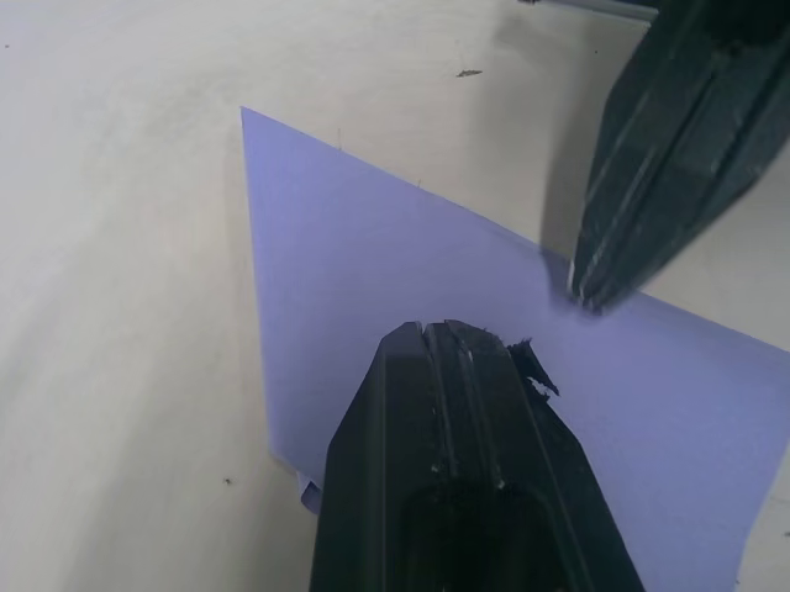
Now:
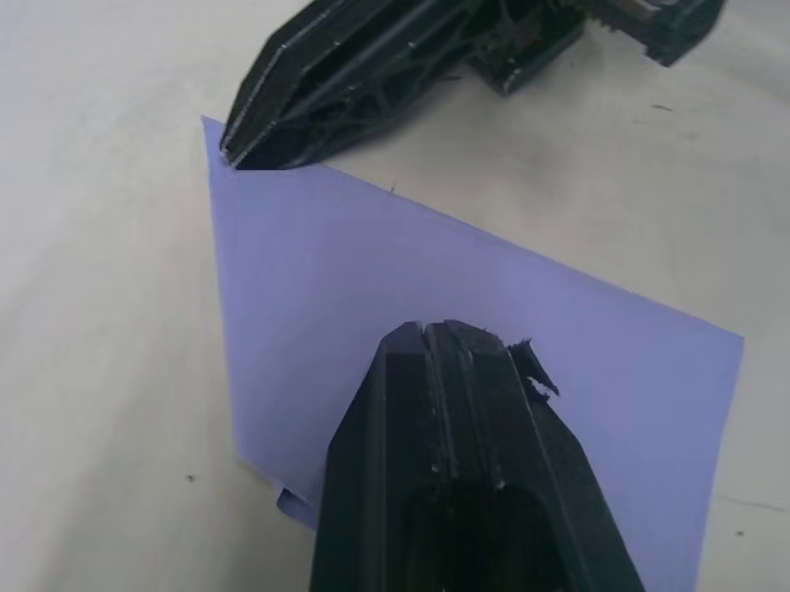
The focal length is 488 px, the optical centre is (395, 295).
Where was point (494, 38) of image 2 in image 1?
moved
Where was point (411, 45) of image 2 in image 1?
moved
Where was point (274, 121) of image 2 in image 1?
moved
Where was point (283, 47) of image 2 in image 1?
moved
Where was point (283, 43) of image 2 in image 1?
moved
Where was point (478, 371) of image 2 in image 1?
on the gripper
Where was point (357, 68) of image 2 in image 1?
moved
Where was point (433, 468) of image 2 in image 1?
on the gripper
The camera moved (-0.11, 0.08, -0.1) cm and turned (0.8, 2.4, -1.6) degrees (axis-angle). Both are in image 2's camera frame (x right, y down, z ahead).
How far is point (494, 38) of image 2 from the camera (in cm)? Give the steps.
Same point in image 1: it moved, so can't triangulate
Depth by eye ~ 11.5 cm
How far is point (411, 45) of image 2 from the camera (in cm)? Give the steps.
Same point in image 1: it moved, so can't triangulate
Depth by eye ~ 10.0 cm
